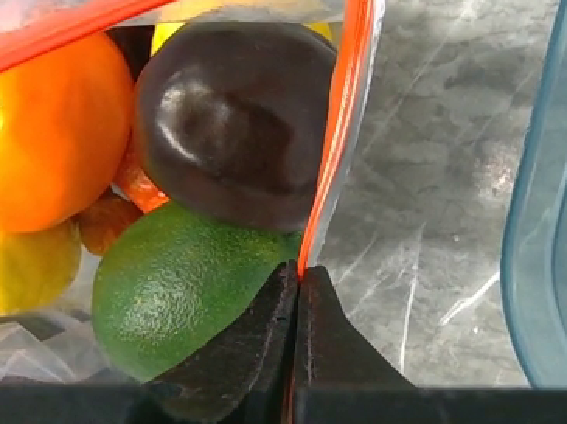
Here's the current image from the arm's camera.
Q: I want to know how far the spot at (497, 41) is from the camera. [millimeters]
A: Approximately 230 mm
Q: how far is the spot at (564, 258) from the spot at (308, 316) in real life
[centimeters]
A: Approximately 17.2 cm
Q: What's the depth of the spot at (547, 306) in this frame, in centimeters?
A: Approximately 17.5 cm
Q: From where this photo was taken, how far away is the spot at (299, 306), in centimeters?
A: Approximately 11.5 cm
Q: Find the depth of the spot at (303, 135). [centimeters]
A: Approximately 15.2 cm
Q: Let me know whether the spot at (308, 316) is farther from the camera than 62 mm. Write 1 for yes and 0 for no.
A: 1
